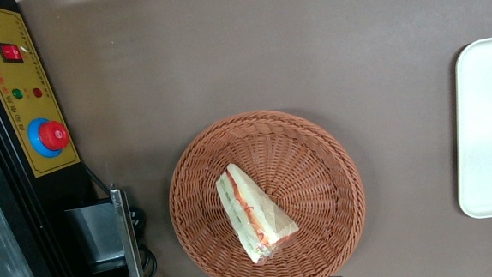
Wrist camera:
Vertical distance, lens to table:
51.5 centimeters
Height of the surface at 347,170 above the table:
5.8 centimeters
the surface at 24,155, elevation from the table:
12.6 centimeters
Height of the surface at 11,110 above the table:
11.4 centimeters
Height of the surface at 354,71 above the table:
0.0 centimeters
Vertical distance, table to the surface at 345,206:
3.8 centimeters
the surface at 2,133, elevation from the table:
14.7 centimeters
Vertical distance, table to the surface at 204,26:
0.0 centimeters
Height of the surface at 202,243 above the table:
3.6 centimeters
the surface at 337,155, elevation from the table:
5.9 centimeters
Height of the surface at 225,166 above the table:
1.7 centimeters
